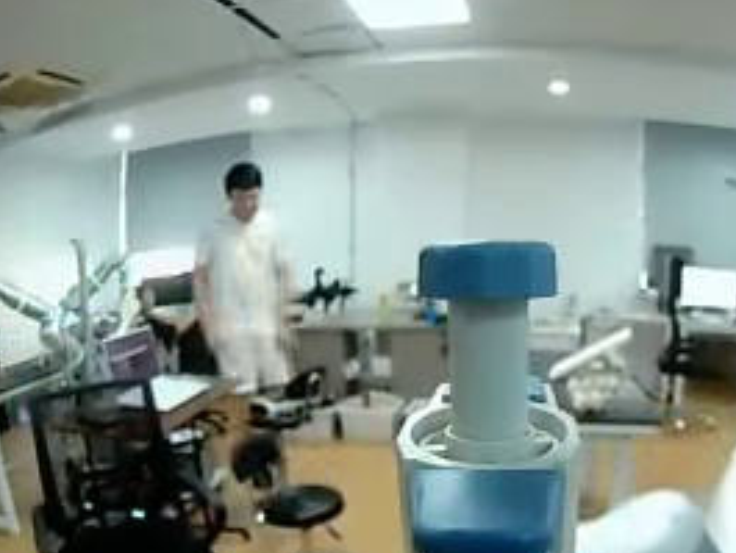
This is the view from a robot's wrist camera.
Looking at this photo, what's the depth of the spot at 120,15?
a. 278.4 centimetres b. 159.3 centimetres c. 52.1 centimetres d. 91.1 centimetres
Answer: a.
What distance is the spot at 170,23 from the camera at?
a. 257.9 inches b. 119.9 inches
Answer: b.
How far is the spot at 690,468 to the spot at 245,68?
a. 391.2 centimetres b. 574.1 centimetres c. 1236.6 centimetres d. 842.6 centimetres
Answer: a.
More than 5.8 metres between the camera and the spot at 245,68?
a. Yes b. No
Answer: b.
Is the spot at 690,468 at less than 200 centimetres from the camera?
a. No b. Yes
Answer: a.
